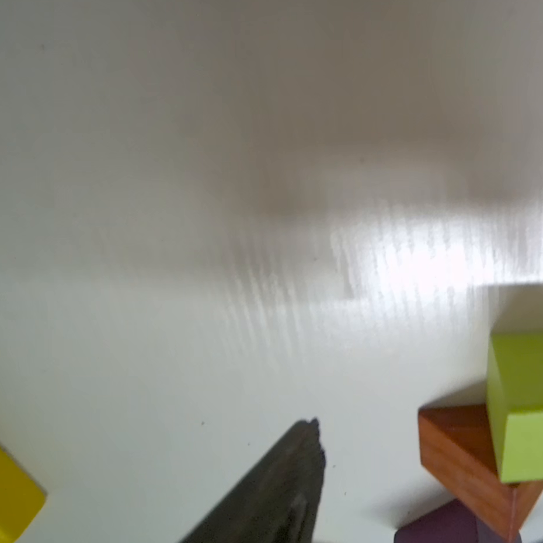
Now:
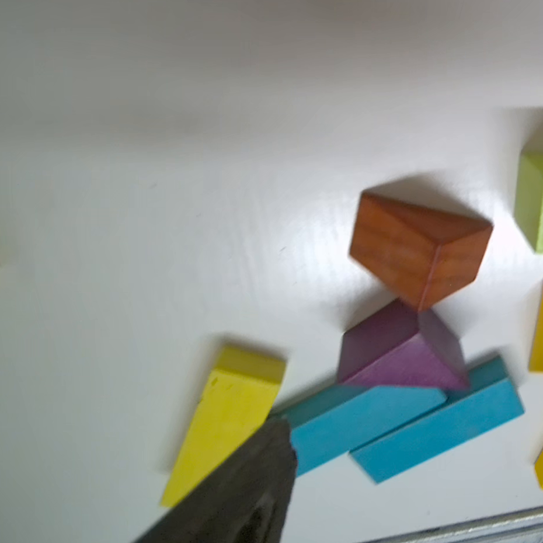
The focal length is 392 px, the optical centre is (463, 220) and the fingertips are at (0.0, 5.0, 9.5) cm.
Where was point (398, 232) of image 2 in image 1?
[467, 462]
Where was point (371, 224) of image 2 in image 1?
[436, 444]
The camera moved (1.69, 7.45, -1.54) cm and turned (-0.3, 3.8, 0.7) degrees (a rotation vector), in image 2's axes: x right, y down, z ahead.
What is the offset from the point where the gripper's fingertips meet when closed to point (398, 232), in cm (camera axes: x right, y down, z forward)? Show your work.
Match in image 1: (467, 462)
Lens distortion: small
Without the rotation = (467, 462) rotated by (0.3, -3.8, -0.7) degrees = (444, 460)
Shift in y = 460 − 232 = 228 px
Pixels from centre = 460 − 220 = 240 px
Depth = (focal length × move down − pixels from centre × move ahead) / shift = (392 × 7.45 − 240 × (-1.54)) / 228 = (2920.4 − (-369.6)) / 228 = 3290 / 228 = 14.4 cm
Right of the camera = (x − centre x) × depth / focal length = (398 − 463) × 14.4 / 392 = -2.4 cm
Down from the camera = (y − centre y) × depth / focal length = (232 − 220) × 14.4 / 392 = 0.4 cm
Offset = (right, down, depth) − fingertips = (-2.4, 0.4, 14.4) − (0.0, 5.0, 9.5) = (-2.4, -4.6, 4.9) cm
Between the fingers? no
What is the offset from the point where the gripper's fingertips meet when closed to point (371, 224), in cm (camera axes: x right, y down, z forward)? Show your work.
Match in image 1: (436, 444)
Lens distortion: small
Without the rotation = (436, 444) rotated by (0.3, -3.8, -0.7) degrees = (413, 443)
Shift in y = 443 − 224 = 219 px
Pixels from centre = 443 − 220 = 223 px
Depth = (focal length × move down − pixels from centre × move ahead) / shift = (392 × 7.45 − 223 × (-1.54)) / 219 = (2920.4 − (-343.42)) / 219 = 3263.82 / 219 = 14.9 cm
Right of the camera = (x − centre x) × depth / focal length = (371 − 463) × 14.9 / 392 = -3.5 cm
Down from the camera = (y − centre y) × depth / focal length = (224 − 220) × 14.9 / 392 = 0.2 cm
Offset = (right, down, depth) − fingertips = (-3.5, 0.2, 14.9) − (0.0, 5.0, 9.5) = (-3.5, -4.8, 5.4) cm
Between the fingers? no
